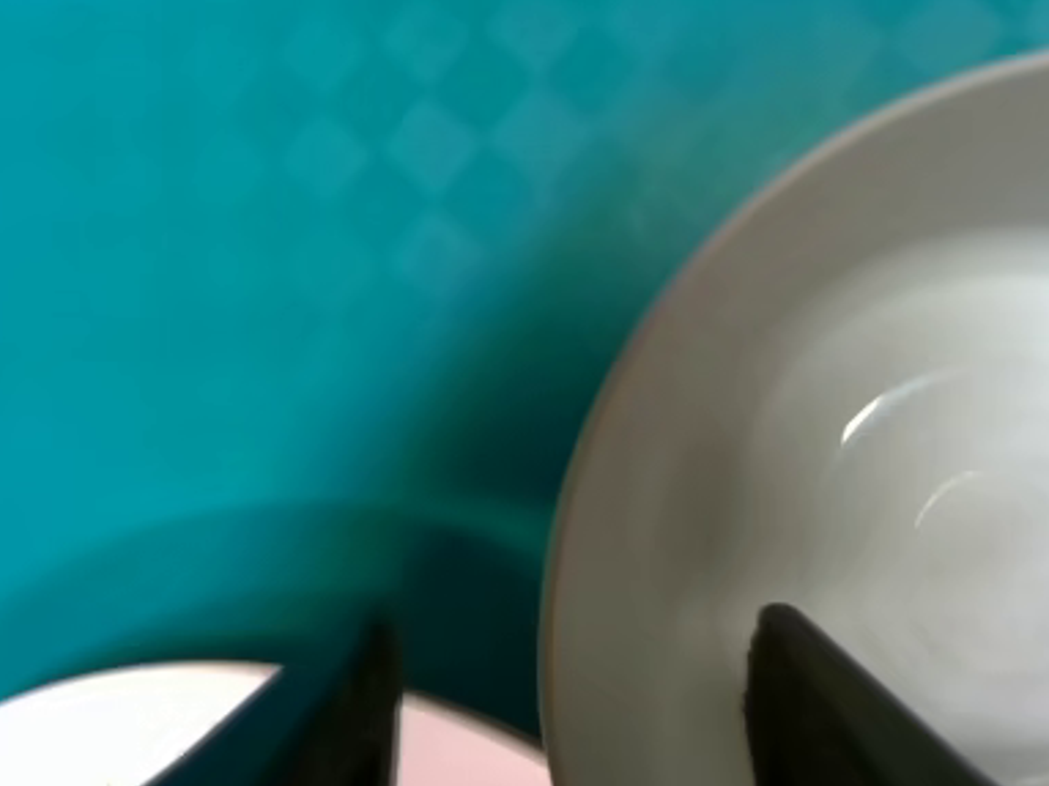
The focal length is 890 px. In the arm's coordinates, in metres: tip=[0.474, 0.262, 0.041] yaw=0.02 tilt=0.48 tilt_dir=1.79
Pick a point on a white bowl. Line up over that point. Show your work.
White bowl: pixel (1025, 412)
Spot straight below the gripper: (568, 650)
Offset right in the image ≈ 0.061 m
Offset up in the image ≈ 0.024 m
Image right, in the arm's axes = (cos(yaw), sin(yaw)) = (cos(0.02), sin(0.02)) = (1.000, 0.020)
Image up, in the arm's axes = (-sin(yaw), cos(yaw)) = (-0.020, 1.000)
Move = offset right · image right + offset up · image up = 0.061 · (1.000, 0.020) + 0.024 · (-0.020, 1.000) = (0.061, 0.025) m
New position = tip + move = (0.474, 0.262) + (0.061, 0.025) = (0.535, 0.287) m
Distance to move = √(0.061² + 0.025²) = 0.066 m
Lined up before the move (within 0.02 m)? 0.066 ≥ 0.02, so no
